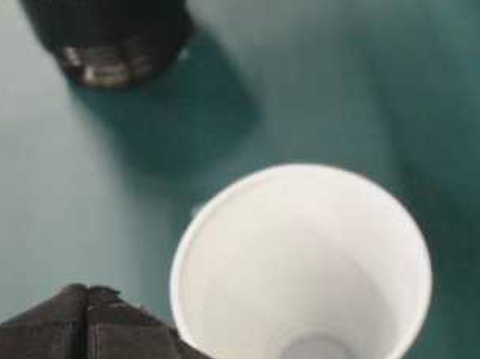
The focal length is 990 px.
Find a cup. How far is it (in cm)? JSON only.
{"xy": [301, 276], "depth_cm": 35.3}
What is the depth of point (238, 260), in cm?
33.5
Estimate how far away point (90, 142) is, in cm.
42.6
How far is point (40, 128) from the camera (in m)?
0.44
